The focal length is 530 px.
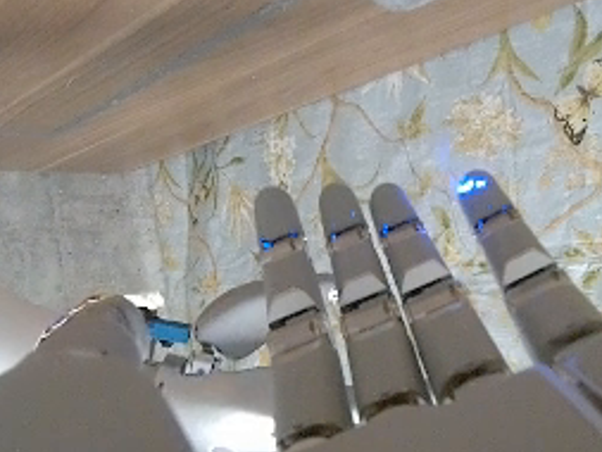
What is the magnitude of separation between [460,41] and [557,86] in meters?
0.12

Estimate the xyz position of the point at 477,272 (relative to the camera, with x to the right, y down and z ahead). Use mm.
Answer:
(221, 54, 643)

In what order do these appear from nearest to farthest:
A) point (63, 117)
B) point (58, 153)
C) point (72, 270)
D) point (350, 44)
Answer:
point (350, 44) → point (63, 117) → point (58, 153) → point (72, 270)

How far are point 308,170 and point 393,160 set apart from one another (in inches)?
5.98

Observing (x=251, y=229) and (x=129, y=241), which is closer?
(x=251, y=229)

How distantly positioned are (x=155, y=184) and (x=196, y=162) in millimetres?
132

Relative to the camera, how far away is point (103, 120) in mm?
738

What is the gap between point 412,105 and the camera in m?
0.69

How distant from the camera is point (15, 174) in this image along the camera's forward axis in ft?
3.17

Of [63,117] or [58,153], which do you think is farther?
[58,153]

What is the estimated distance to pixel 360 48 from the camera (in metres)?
0.61

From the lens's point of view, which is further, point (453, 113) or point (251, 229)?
point (251, 229)

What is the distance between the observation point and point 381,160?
728 millimetres

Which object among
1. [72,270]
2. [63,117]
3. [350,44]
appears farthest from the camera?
[72,270]

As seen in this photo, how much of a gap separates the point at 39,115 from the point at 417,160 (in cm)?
46.7

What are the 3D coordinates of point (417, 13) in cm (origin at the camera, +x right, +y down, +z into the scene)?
(11.7, -19.0, 53.7)

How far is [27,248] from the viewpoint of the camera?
37.59 inches

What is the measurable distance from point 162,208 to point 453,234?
617mm

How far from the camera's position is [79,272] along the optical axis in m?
1.00

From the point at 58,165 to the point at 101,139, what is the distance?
175mm

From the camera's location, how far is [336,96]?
774mm

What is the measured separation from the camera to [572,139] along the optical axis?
566 millimetres

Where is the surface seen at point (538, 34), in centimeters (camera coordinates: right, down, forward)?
(26.3, -19.1, 58.7)
